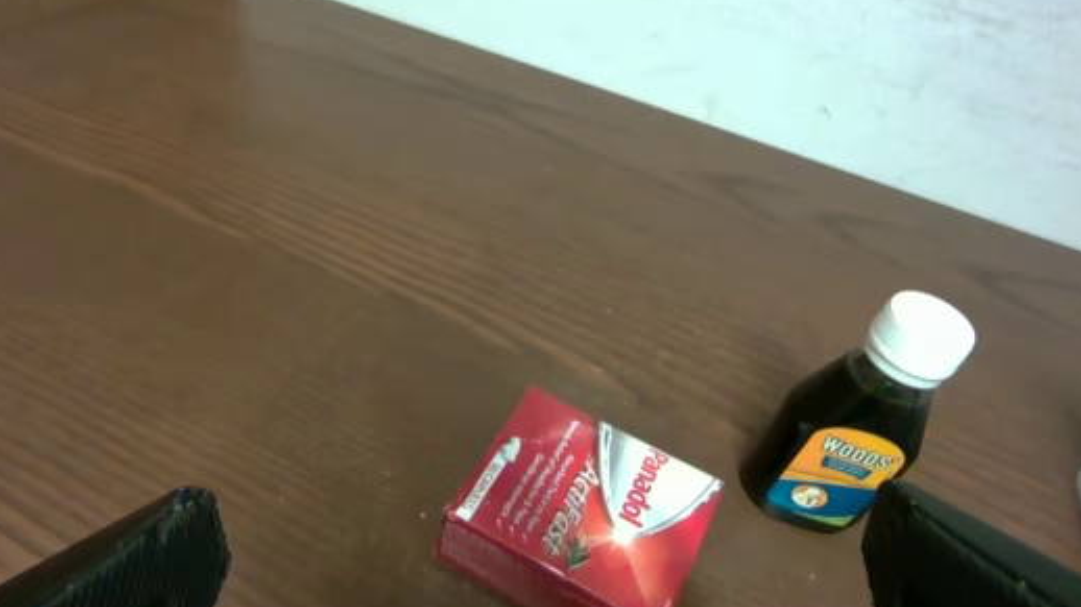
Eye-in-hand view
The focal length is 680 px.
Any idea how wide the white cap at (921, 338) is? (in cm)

Just about 3.1 cm.

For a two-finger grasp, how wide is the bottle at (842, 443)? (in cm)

I'd estimate 4.7 cm.

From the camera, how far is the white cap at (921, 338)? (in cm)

Looks like 23.1 cm.

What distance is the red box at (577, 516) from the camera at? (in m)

The depth is 0.241 m.

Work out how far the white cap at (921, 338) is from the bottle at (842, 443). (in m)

0.053 m or so.

